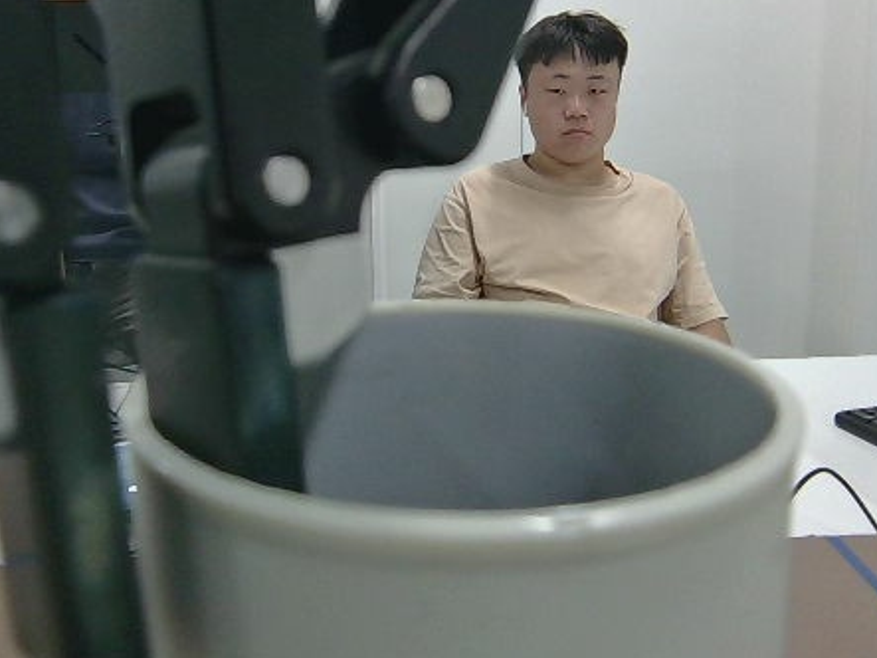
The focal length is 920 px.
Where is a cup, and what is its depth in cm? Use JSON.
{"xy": [537, 524], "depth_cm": 8.4}
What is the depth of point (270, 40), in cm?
10.5
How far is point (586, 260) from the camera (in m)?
1.64
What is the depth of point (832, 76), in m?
2.54
